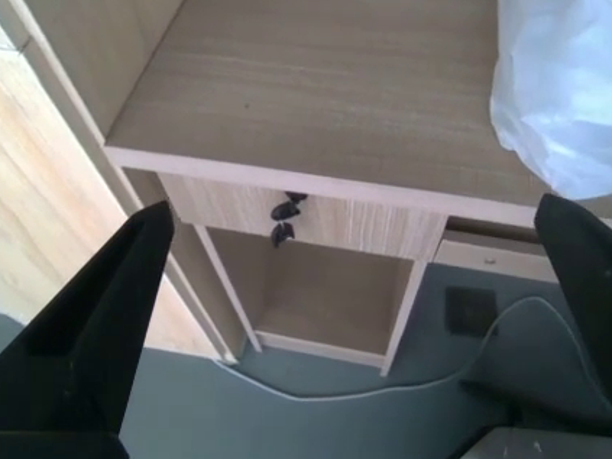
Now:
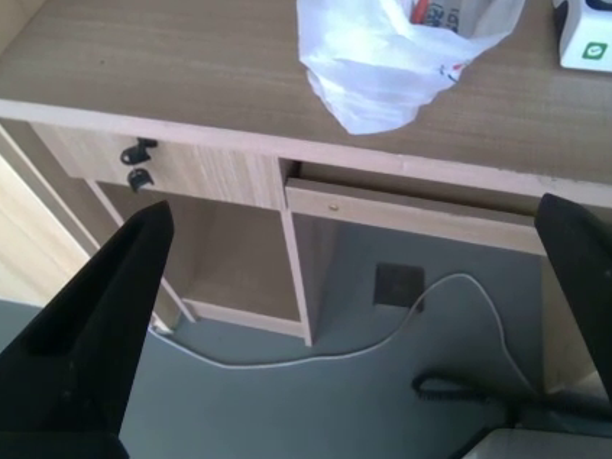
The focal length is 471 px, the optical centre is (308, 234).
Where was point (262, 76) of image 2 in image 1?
[434, 123]
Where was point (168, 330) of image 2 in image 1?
[234, 361]
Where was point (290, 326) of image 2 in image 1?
[369, 358]
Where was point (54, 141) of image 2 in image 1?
[178, 189]
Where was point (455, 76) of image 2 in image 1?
out of view
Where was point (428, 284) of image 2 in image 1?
[502, 308]
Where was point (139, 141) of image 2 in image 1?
[288, 195]
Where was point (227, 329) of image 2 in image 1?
[296, 359]
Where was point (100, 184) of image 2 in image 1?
[211, 230]
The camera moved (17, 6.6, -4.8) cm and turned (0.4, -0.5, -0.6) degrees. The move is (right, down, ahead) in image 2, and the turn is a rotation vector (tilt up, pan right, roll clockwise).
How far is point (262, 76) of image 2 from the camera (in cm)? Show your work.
In image 1: (434, 123)
Lens distortion: small
Without the rotation = (434, 123) rotated by (-0.4, 0.5, 0.6) degrees = (439, 128)
Shift in x = 439 - 262 = 177 px
Pixels from centre = 439 - 308 = 131 px
Depth = (focal length * move right - pixels from centre * move ahead) / shift = (471 * 17 - 131 * (-4.8)) / 177 = (8007 - (-628.8)) / 177 = 8635.8 / 177 = 48.8 cm
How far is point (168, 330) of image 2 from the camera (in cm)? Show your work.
In image 1: (234, 361)
Lens distortion: small
Without the rotation = (234, 361) rotated by (-0.4, 0.5, 0.6) degrees = (237, 364)
Shift in x = 237 - 168 = 69 px
Pixels from centre = 237 - 308 = -71 px
Depth = (focal length * move right - pixels from centre * move ahead) / shift = (471 * 17 - (-71) * (-4.8)) / 69 = (8007 - 340.8) / 69 = 7666.2 / 69 = 111.1 cm
